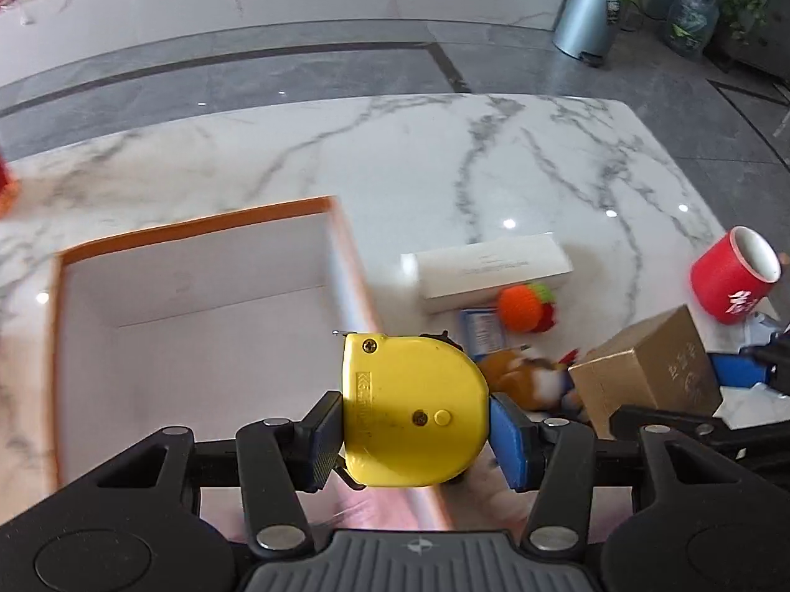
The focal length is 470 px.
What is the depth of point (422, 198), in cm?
49.4
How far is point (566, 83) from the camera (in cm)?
150.7
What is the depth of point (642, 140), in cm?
65.5
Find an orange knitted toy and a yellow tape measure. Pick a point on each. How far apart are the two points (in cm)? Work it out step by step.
Orange knitted toy: at (527, 305), depth ≈ 39.5 cm
Yellow tape measure: at (412, 411), depth ≈ 13.8 cm
Difference across the image ≈ 9.9 cm
Depth difference = 39.5 - 13.8 = 25.7 cm
Straight-line distance = √(difference across the image² + depth difference²) = √(9.9² + 25.7²) = 27.5 cm
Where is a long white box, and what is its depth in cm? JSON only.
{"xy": [490, 271], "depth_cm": 41.8}
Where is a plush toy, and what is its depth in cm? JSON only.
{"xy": [527, 383], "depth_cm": 32.6}
